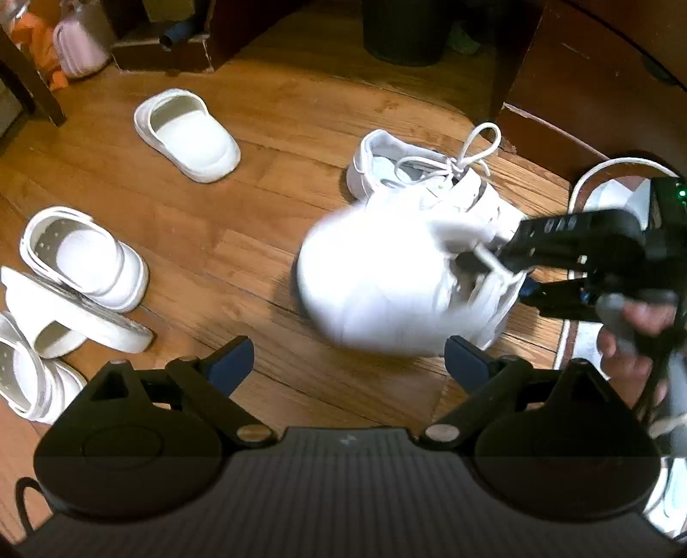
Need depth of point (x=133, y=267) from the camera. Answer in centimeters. ~32 centimeters
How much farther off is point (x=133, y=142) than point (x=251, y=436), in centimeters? ~39 centimeters
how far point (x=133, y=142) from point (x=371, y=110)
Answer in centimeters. ~43 centimeters
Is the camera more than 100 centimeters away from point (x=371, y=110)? no
